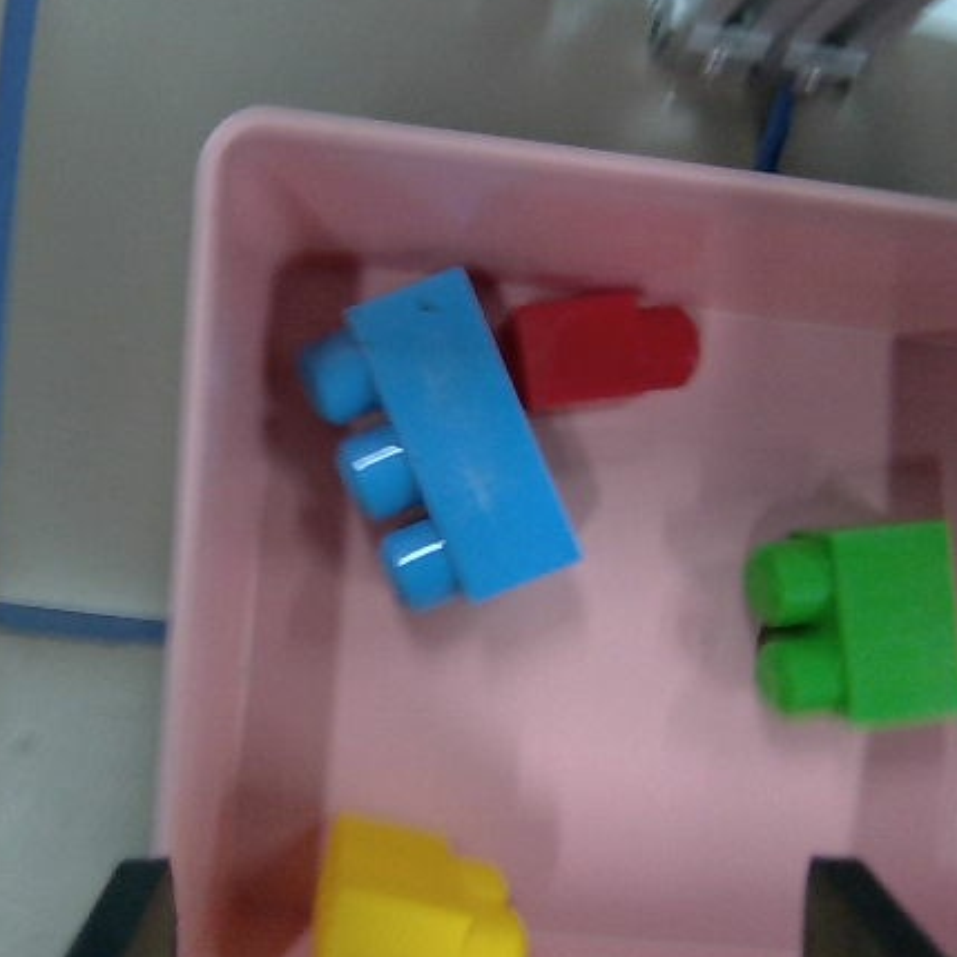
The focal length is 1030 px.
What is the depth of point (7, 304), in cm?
36.8
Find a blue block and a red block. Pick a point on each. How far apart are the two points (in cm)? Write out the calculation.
Blue block: pixel (451, 451), depth ≈ 32.1 cm
Red block: pixel (596, 346), depth ≈ 33.9 cm
Offset across the image ≈ 6.0 cm
Depth offset = 33.9 - 32.1 = 1.8 cm
Straight-line distance = √(offset across the image² + depth offset²) = √(6.0² + 1.8²) = 6.3 cm
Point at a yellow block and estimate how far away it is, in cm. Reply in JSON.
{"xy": [418, 926], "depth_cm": 30.4}
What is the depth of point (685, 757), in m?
0.388
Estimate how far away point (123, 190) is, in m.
0.369
